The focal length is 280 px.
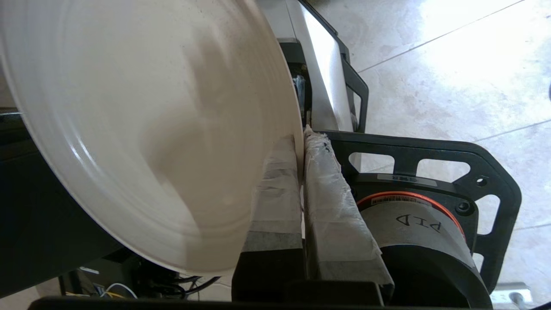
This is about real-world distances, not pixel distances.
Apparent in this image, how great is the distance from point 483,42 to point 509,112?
0.744 ft

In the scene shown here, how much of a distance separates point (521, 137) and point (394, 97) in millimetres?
396

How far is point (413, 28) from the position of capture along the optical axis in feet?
2.706

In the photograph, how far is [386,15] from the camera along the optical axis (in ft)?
2.733

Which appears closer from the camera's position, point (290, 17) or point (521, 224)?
point (290, 17)

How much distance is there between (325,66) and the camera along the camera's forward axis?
710 millimetres

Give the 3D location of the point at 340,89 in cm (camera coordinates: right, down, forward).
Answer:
(16.7, -17.5, 72.7)

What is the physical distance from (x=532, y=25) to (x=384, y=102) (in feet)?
1.366

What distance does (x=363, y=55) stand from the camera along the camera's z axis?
0.895 m

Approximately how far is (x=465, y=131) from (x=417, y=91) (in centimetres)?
20.2

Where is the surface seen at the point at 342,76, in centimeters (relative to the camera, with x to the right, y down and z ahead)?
(17.0, -20.8, 72.3)

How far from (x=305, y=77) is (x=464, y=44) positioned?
48.8 cm

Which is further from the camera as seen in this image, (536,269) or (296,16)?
(536,269)

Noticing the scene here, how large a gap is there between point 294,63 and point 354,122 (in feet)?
0.757

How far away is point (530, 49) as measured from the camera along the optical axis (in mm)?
756

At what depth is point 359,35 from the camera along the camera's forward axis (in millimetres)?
878

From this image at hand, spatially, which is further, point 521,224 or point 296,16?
point 521,224

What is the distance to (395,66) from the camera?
2.884 ft

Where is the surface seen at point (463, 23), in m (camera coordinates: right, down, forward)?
(0.535, -0.377, 0.781)

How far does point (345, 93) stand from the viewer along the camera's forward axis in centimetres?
73.4

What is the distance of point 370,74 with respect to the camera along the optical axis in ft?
2.984
